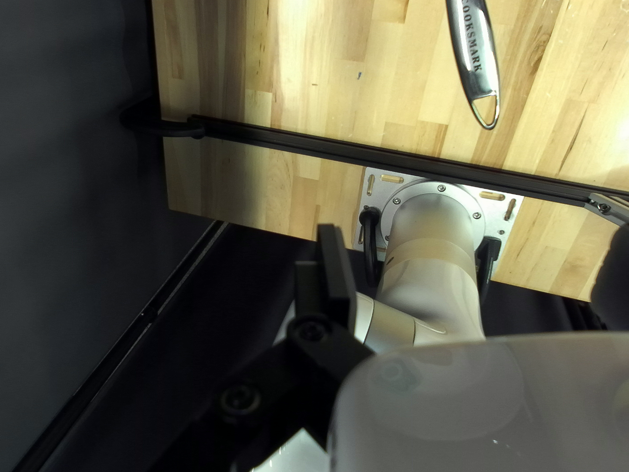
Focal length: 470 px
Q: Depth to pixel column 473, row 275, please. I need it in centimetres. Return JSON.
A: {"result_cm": 45.0}
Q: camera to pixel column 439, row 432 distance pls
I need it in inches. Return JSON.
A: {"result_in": 2.6}
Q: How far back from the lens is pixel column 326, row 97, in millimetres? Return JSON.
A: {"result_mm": 557}
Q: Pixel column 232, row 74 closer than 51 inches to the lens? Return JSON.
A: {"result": true}
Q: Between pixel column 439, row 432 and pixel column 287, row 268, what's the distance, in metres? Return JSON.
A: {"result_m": 0.969}
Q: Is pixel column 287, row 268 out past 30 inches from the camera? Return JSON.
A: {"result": true}
